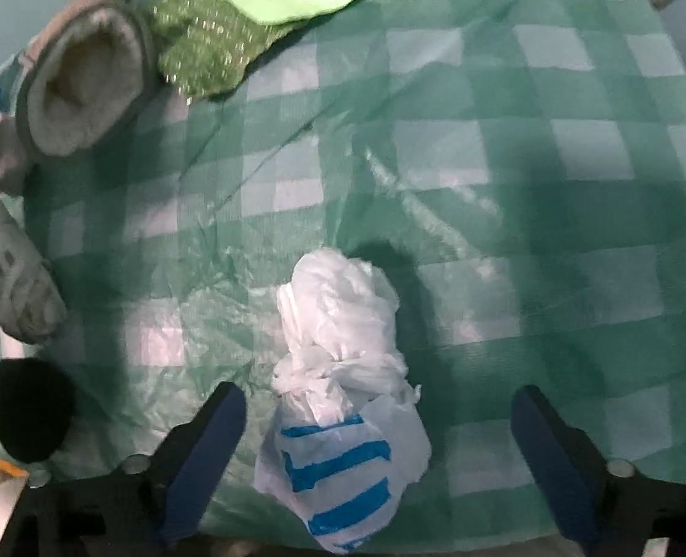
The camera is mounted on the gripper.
1. Guess how far point column 437, row 424 is from the lens. Report lengths in inches. No need to be exact. Just the number.
5
2. I'd like the distance from the camera to point column 682, row 399. Report lengths in inches. No need to be exact. Just the number.
4
3. how far away is point column 542, row 108 from the camera in this shot
Report lengths in inches. No need to be exact. Just the number.
5
4. Tell me the distance from the viewpoint to point column 289, row 136. Report lengths in inches. No need to be exact. Just the number.
6
5. Range to point column 196, row 42? Report lengths in inches. No need to be exact. Just the number.
6
6. Can you measure point column 363, row 238 to point column 437, row 424? Report lengths in inches. No need to be exact. Just the number.
3
